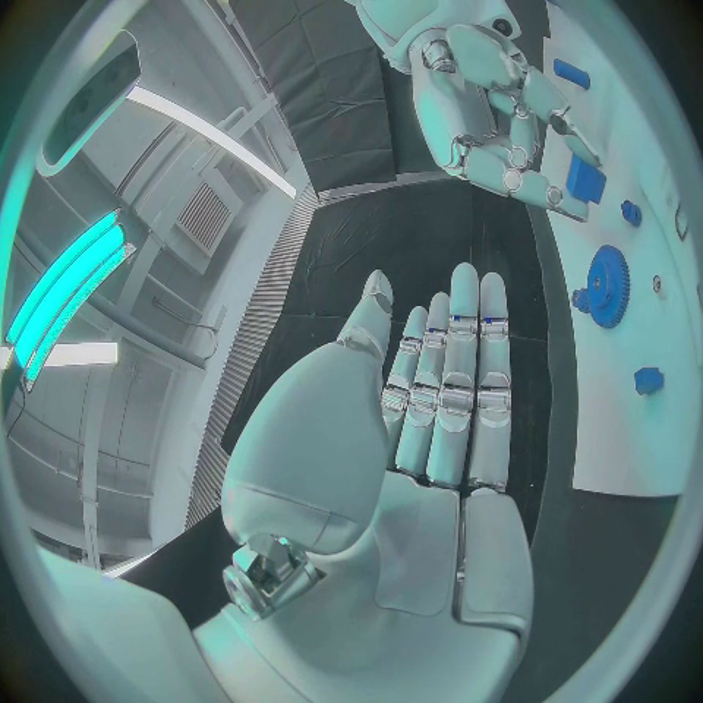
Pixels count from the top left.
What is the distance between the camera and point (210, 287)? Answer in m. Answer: Around 1.855 metres.
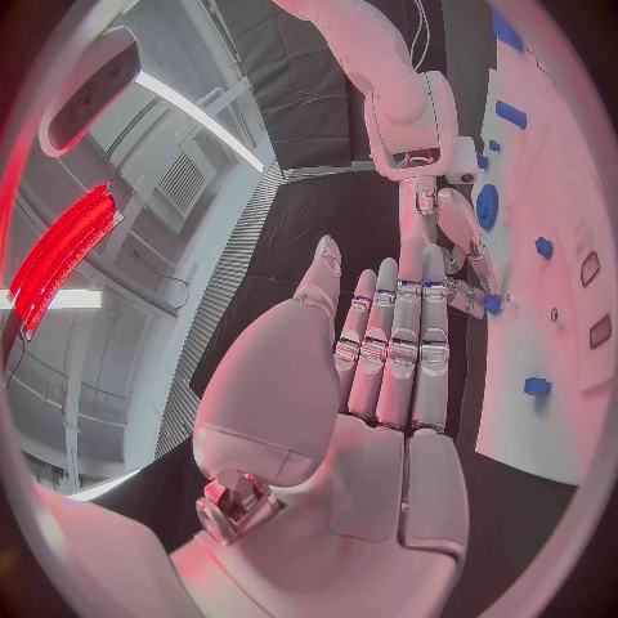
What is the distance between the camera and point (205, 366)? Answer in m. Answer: Around 1.005 metres.
